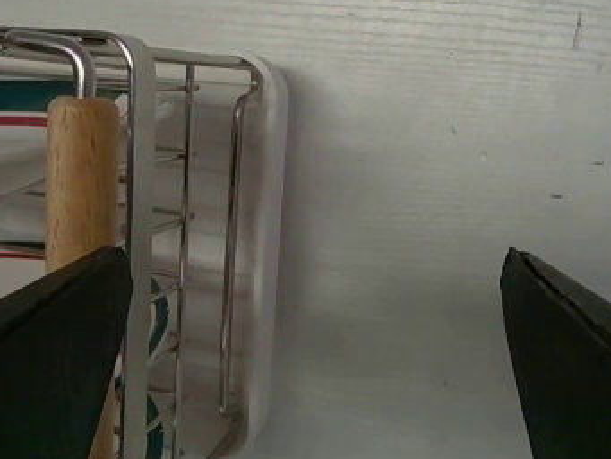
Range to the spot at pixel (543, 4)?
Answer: 11.0 inches.
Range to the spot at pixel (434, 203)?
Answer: 12.1 inches.
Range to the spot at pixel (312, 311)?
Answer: 13.2 inches.
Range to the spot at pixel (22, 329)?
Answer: 4.1 inches.
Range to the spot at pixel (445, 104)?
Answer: 11.8 inches.
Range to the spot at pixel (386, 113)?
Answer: 12.1 inches.
